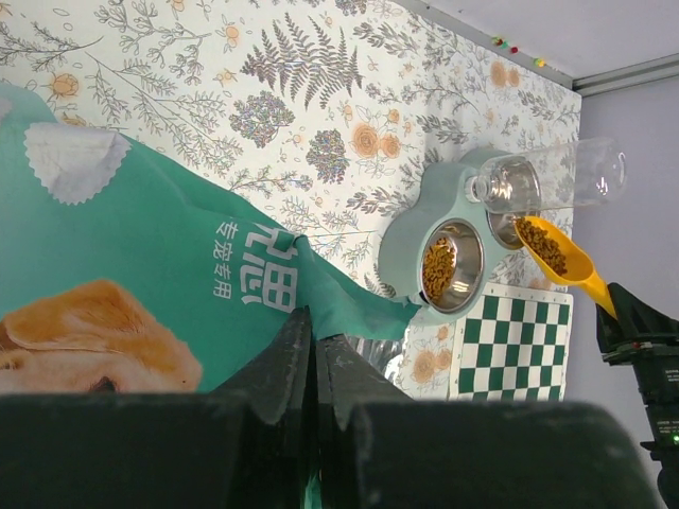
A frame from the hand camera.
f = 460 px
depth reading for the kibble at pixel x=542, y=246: 0.658 m.
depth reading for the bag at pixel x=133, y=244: 0.157 m.
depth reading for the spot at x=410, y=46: 0.594 m.
